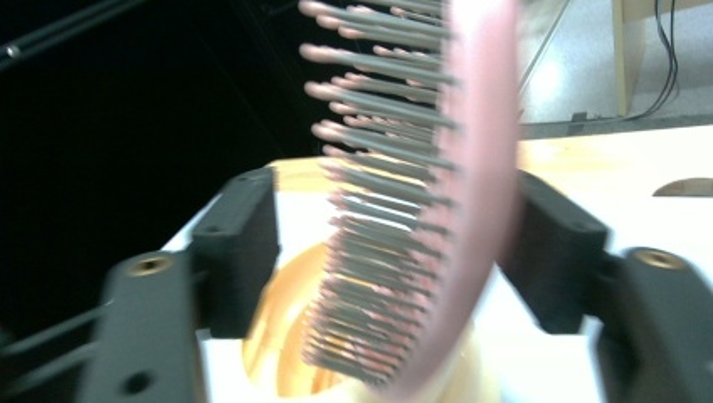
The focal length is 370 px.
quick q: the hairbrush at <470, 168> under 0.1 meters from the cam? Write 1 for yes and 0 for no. 1
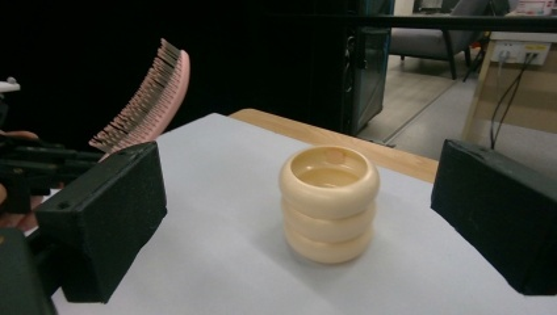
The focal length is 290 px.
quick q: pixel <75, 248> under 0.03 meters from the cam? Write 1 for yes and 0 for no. 0
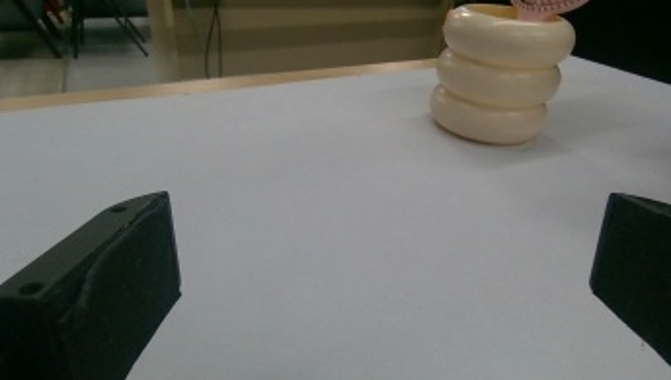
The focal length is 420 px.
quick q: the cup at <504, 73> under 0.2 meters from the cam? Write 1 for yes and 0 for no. 0
